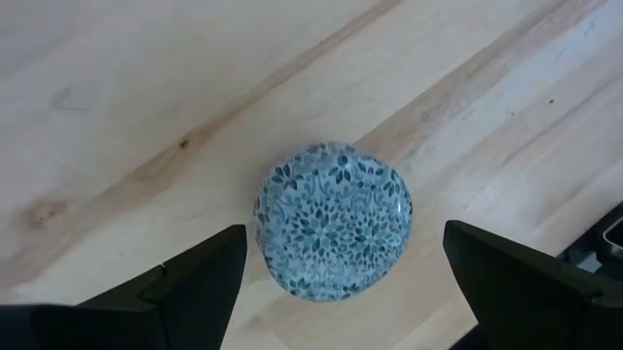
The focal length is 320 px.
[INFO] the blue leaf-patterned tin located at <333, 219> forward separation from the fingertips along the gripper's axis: 0.9 cm
